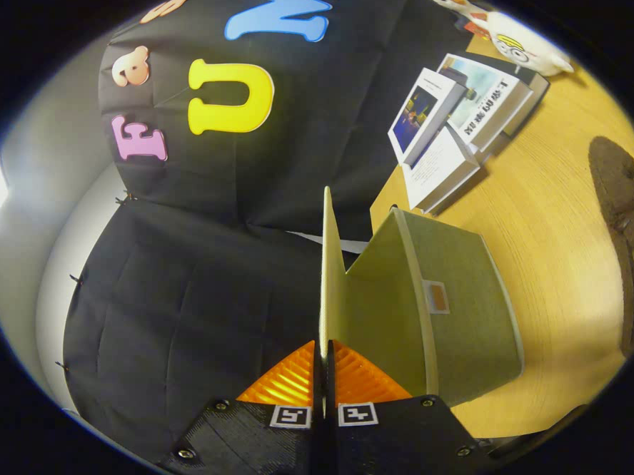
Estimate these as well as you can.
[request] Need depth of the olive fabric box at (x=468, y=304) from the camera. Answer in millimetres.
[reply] The camera is 206 millimetres from the olive fabric box at (x=468, y=304).
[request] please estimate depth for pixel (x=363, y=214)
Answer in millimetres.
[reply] Roughly 975 millimetres.
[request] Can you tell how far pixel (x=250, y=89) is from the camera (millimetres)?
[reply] Somewhere near 557 millimetres.
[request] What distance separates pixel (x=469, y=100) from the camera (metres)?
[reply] That's 0.254 metres.
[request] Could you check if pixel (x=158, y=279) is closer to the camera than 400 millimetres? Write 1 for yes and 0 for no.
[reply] 0
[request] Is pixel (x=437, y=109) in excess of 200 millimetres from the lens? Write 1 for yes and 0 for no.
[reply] 1
